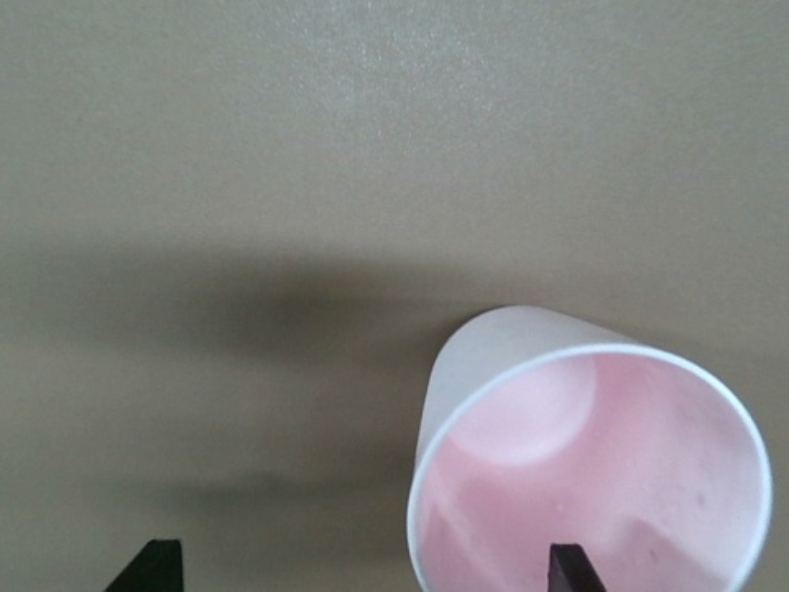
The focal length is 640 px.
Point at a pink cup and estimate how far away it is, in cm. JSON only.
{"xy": [569, 433], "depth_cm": 21.4}
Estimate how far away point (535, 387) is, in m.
0.211
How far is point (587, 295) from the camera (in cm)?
20.7
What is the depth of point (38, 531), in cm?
21.6
